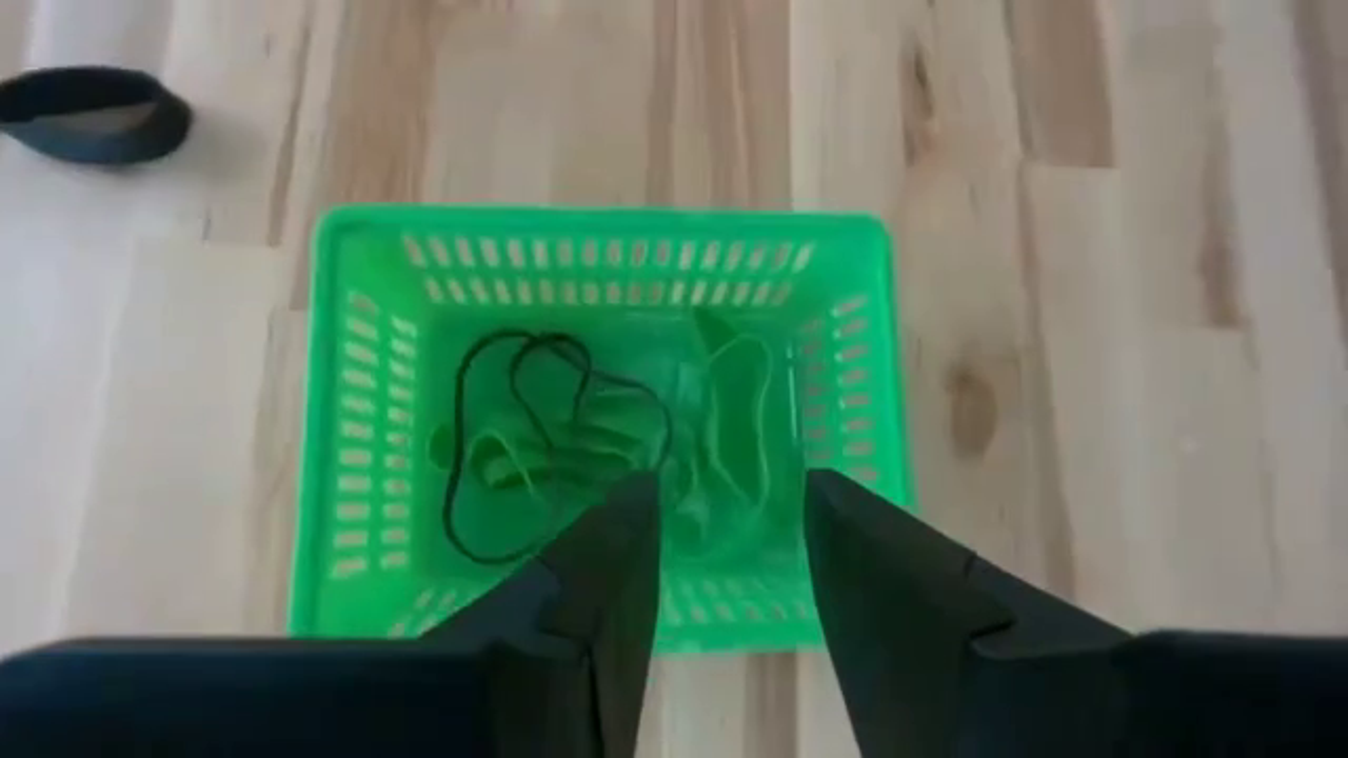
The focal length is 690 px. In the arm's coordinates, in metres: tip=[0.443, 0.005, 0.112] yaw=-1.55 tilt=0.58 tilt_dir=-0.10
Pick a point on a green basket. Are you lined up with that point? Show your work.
Green basket: at (635, 281)
Where the gripper would land: (684, 523)
Error right in the picture: about -0.017 m
Error up in the picture: about 0.073 m
Picture right, in the arm's axes = (cos(yaw), sin(yaw)) = (cos(-1.55), sin(-1.55)) = (0.021, -1.000)
Picture up, in the arm's axes = (-sin(yaw), cos(yaw)) = (1.000, 0.021)
Move = error right * picture right + error up * picture up = -0.017 * (0.021, -1.000) + 0.073 * (1.000, 0.021) = (0.073, 0.019) m
Goal = tip + move = (0.443, 0.005) + (0.073, 0.019) = (0.516, 0.024) m
Length of the move = sqrt(0.073^2 + 0.019^2) = 0.075 m
Lined up (within 0.02 m)? 0.075 >= 0.02, so no
